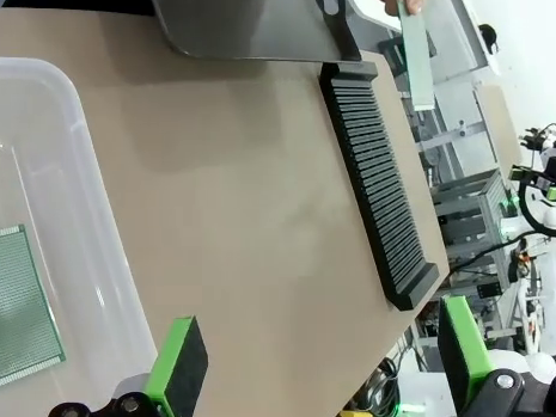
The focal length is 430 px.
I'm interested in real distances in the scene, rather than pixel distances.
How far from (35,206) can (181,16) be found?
26.1 cm

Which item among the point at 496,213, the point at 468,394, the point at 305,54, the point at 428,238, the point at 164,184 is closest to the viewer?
the point at 468,394

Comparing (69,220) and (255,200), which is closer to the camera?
(69,220)

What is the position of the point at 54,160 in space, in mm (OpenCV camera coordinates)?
(-175, -36, 307)

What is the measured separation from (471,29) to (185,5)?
10.467 feet

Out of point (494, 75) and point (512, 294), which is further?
point (494, 75)

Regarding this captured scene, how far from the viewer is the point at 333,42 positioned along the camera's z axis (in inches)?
28.03

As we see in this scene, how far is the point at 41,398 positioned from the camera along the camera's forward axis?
0.303m

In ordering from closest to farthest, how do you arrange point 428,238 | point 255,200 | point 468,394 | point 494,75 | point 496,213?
point 468,394, point 255,200, point 428,238, point 496,213, point 494,75

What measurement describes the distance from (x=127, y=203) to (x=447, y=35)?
3.850 m

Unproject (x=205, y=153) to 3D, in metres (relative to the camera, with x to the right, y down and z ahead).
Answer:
(-0.088, -0.066, 0.516)

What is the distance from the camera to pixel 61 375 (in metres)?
0.323

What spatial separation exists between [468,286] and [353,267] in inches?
86.41

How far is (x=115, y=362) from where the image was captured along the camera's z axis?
1.045 feet

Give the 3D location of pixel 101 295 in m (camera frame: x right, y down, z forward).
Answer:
(-0.135, 0.067, 0.309)

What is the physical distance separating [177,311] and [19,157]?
0.220 meters

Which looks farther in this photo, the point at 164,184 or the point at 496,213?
the point at 496,213

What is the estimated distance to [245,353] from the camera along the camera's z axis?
497 mm

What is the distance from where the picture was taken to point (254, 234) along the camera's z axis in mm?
552

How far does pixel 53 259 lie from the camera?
340mm

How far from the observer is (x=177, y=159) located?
0.480m

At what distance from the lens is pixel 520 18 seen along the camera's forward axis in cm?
333.5

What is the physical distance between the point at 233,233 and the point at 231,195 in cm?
4.8
